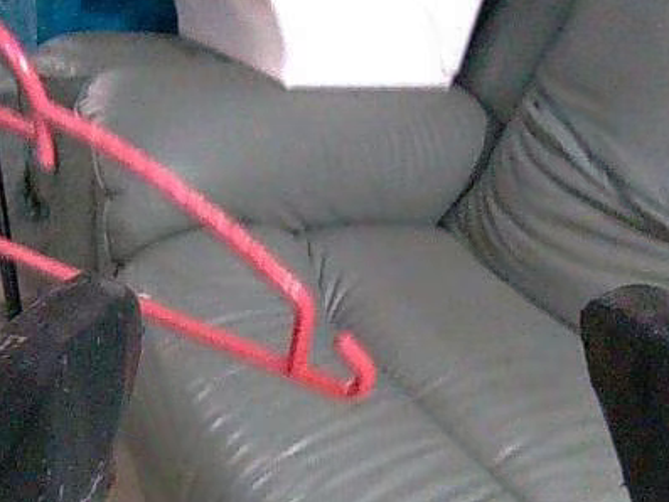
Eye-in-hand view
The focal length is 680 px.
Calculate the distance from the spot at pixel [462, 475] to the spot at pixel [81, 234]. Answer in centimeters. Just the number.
50.4
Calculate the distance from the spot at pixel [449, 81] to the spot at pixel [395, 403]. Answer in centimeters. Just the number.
55.3
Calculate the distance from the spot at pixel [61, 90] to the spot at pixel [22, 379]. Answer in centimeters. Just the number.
80.8
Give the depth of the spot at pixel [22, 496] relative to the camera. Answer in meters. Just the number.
0.065
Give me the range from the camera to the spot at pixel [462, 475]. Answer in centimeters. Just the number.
54.3
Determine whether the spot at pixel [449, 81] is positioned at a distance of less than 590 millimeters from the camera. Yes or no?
No
